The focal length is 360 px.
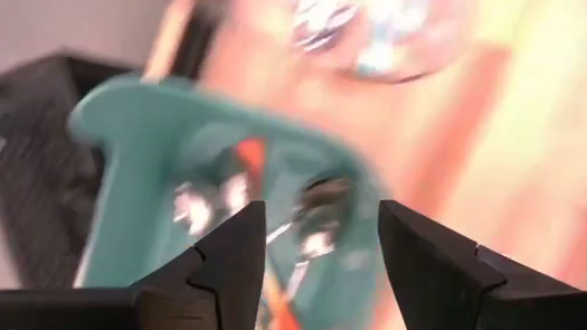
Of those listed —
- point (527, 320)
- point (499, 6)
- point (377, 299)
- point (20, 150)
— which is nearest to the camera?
point (527, 320)

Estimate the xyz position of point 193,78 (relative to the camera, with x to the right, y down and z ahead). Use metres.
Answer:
(-0.084, -0.072, 0.301)

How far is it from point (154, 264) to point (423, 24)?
0.301 meters

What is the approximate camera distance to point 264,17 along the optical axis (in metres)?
0.287

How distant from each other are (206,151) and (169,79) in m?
0.066

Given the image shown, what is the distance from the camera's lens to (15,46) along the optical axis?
4.047ft

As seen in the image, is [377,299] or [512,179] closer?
[512,179]

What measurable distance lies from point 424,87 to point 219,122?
0.165 meters

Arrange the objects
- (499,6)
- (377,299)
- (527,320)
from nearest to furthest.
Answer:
(527,320) < (499,6) < (377,299)

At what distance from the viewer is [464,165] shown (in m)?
0.283

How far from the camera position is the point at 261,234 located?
93mm

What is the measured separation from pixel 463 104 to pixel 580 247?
0.464ft

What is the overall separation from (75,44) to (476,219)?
134.9 centimetres

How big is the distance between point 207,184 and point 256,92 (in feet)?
0.281

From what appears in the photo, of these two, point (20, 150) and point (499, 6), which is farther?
point (20, 150)

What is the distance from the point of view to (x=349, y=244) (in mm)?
302

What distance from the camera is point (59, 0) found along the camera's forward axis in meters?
1.186

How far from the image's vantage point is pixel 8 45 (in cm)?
123.7

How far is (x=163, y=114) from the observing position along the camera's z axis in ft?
0.810

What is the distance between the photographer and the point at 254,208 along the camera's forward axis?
10.0 cm

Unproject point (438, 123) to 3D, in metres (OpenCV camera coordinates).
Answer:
(0.113, -0.032, 0.282)

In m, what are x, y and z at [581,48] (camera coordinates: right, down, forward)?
(0.211, -0.085, 0.262)

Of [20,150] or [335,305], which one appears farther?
[20,150]
